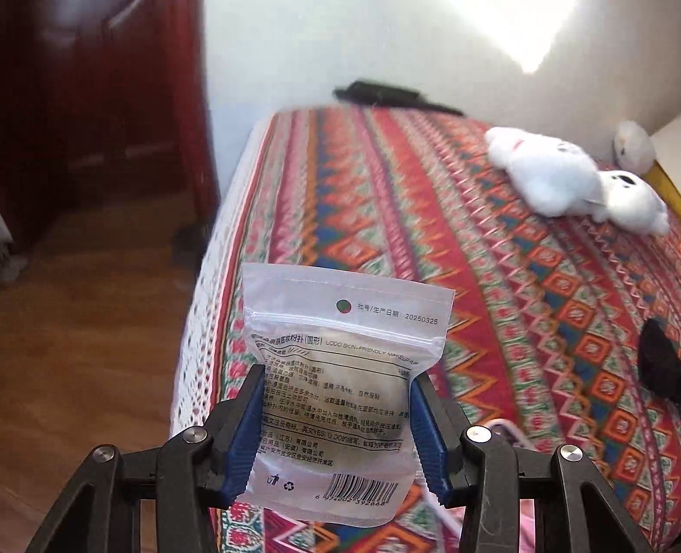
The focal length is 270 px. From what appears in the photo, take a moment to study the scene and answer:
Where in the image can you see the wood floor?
(92, 340)

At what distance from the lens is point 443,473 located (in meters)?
0.058

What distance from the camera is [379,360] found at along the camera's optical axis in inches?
3.94

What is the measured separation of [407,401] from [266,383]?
0.188 ft

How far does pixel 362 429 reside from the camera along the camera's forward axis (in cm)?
9.5

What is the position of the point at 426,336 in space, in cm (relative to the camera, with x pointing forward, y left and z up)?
(10.4, -3.5, -2.4)

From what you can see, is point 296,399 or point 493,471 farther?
point 296,399

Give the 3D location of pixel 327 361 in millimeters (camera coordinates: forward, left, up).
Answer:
(100, 5, -33)

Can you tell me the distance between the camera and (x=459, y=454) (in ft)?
0.199

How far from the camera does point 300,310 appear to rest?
108 millimetres

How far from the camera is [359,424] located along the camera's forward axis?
9.5 centimetres

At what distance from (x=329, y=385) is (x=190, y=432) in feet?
0.178

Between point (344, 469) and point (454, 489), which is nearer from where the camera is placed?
point (454, 489)

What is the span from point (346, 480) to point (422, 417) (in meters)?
0.046

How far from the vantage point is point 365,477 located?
0.091 metres

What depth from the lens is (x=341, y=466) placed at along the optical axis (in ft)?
0.300

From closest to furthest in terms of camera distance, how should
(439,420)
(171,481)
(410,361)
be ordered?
1. (171,481)
2. (439,420)
3. (410,361)

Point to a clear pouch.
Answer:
[341,397]

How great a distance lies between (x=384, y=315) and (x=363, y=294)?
12 mm
